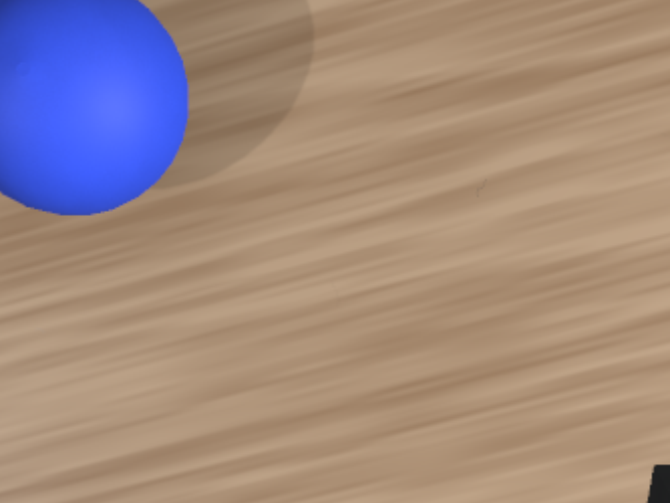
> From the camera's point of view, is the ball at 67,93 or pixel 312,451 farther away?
Between pixel 312,451 and the ball at 67,93, the more distant from the lens is pixel 312,451.
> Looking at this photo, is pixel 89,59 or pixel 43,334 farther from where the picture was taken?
Comparing pixel 89,59 with pixel 43,334, the object at greater depth is pixel 43,334.
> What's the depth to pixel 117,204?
In this image, the depth of pixel 117,204 is roughly 273mm.
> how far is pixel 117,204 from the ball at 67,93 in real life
Taking depth into account, the ball at 67,93 and pixel 117,204 are 40mm apart.
